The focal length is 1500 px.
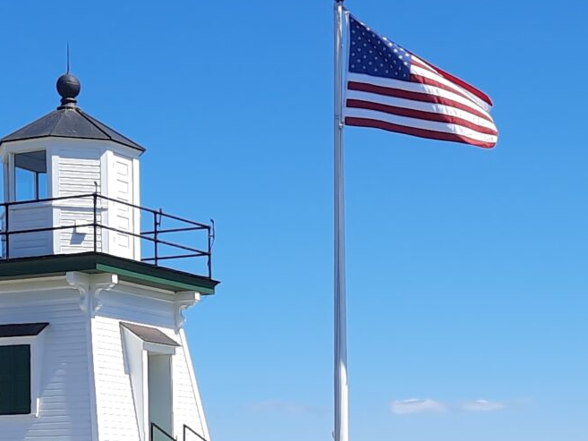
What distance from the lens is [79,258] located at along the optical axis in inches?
970

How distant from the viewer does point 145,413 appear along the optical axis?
85.2ft

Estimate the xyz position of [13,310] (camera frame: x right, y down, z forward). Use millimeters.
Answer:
(-4836, 1555, 25720)

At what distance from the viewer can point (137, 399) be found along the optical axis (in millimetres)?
25815

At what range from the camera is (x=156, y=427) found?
1038 inches

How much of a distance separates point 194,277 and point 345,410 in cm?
1126

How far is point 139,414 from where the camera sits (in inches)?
1016

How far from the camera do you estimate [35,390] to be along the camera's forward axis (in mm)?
25013

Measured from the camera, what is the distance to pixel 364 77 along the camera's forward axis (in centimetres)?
1698

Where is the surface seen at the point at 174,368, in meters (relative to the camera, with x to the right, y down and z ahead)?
(-2.19, 2.71, 27.27)

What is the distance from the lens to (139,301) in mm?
26454

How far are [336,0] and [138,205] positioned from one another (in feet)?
33.0

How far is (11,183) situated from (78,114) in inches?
68.4

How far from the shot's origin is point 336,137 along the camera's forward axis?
17010 millimetres

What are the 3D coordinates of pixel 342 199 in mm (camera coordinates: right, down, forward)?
(532, -225, 16739)

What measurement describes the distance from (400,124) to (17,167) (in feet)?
36.7
